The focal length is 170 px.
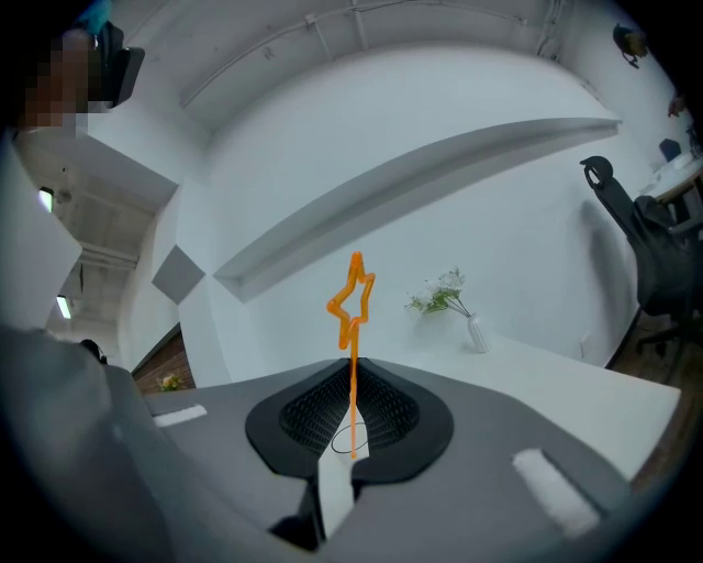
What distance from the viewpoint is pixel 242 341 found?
26.59 inches

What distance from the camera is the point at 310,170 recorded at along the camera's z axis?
24.05 inches

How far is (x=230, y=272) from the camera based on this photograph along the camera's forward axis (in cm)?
73.2

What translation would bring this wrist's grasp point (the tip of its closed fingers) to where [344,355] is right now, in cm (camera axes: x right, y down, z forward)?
(-2.7, 25.8, 52.1)

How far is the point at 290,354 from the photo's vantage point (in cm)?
68.7

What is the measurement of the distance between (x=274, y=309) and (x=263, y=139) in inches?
39.42

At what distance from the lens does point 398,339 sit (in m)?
0.590

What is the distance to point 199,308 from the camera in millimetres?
637

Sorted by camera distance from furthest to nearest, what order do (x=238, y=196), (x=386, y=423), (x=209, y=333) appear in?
(x=238, y=196), (x=209, y=333), (x=386, y=423)

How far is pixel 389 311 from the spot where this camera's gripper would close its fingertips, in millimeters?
533

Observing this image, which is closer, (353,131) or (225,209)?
(353,131)

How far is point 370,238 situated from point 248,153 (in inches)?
35.84

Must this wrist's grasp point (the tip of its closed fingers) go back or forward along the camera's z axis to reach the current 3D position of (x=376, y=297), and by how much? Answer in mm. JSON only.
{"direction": "forward", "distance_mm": 528}

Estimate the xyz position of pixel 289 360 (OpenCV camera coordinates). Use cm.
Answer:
(-28.8, 37.4, 68.4)

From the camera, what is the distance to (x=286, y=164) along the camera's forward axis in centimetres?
65.4

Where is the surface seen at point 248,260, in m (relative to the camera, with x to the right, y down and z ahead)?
(-0.503, -0.087, 0.725)

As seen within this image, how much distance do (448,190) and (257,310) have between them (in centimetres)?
106.8

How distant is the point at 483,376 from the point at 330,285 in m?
0.608

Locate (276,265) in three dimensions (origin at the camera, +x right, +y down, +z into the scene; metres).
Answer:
(-0.377, -0.061, 0.773)

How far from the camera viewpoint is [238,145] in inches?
32.12

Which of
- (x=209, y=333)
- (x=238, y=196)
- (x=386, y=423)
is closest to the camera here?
(x=386, y=423)

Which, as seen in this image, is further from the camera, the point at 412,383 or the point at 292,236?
the point at 292,236

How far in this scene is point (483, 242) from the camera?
0.560 meters

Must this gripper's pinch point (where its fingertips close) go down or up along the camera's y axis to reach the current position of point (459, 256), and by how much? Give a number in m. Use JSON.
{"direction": "up", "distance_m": 0.135}

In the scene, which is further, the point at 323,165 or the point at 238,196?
the point at 238,196

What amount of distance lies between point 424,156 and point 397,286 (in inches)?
21.78

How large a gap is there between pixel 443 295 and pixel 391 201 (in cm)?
45.5
